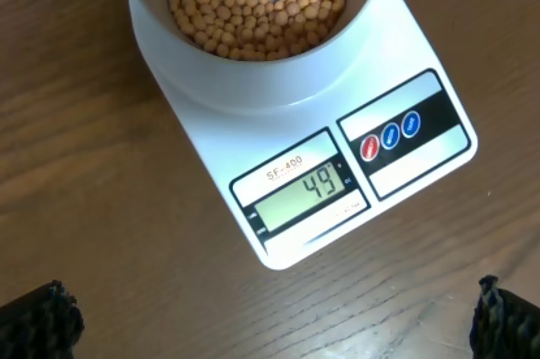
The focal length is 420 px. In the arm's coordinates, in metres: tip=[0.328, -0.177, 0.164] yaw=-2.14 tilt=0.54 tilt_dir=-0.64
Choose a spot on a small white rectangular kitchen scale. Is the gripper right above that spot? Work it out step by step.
Small white rectangular kitchen scale: at (277, 145)
Going straight down, the gripper lands at: (263, 243)
Gap right in the picture ~ 0.007 m
Gap up in the picture ~ 0.057 m
Picture right, in the arm's axes = (cos(yaw), sin(yaw)) = (cos(-2.14), sin(-2.14)) = (-0.539, -0.842)
Picture up, in the arm's axes = (-sin(yaw), cos(yaw)) = (0.842, -0.539)
Move = gap right * picture right + gap up * picture up = 0.007 * (-0.539, -0.842) + 0.057 * (0.842, -0.539) = (0.044, -0.037) m
Goal = tip + move = (0.328, -0.177) + (0.044, -0.037) = (0.372, -0.214) m
Distance to move = sqrt(0.044**2 + (-0.037)**2) = 0.057 m
Lined up (within 0.02 m)? 0.057 >= 0.02, so no
